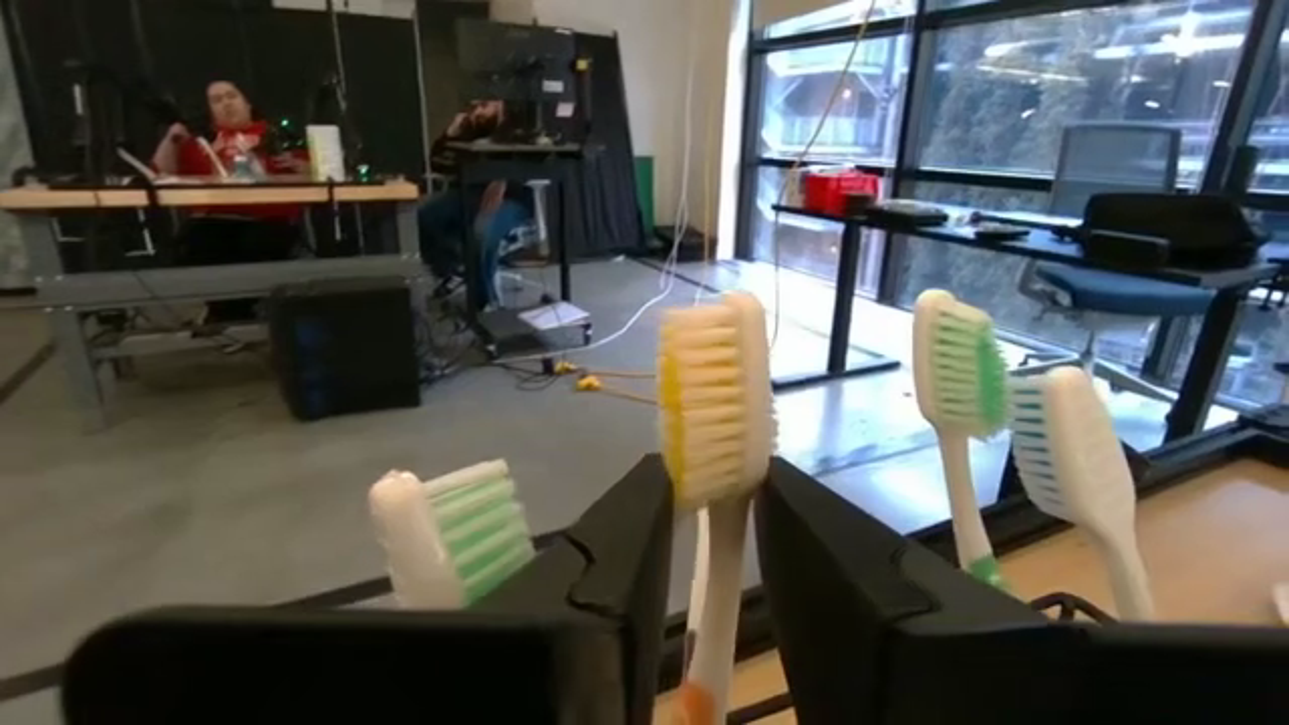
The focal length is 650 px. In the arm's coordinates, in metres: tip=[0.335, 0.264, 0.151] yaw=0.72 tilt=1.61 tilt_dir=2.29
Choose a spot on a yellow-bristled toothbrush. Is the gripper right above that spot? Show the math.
Yellow-bristled toothbrush: at (715, 431)
Going straight down, the gripper lands at: (710, 482)
Error right in the picture ≈ -0.002 m
Error up in the picture ≈ -0.009 m (measured in the arm's xy plane; from this camera angle, the point appears above the landing spot)
Picture right, in the arm's axes = (cos(yaw), sin(yaw)) = (cos(0.72), sin(0.72)) = (0.752, 0.659)
Picture up, in the arm's axes = (-sin(yaw), cos(yaw)) = (-0.659, 0.752)
Move = error right * picture right + error up * picture up = -0.002 * (0.752, 0.659) + (-0.009) * (-0.659, 0.752) = (0.004, -0.008) m
New position = tip + move = (0.335, 0.264) + (0.004, -0.008) = (0.339, 0.256) m
Distance to move = sqrt(0.004^2 + (-0.008)^2) = 0.009 m
Lined up (within 0.02 m)? 0.009 < 0.02, so yes
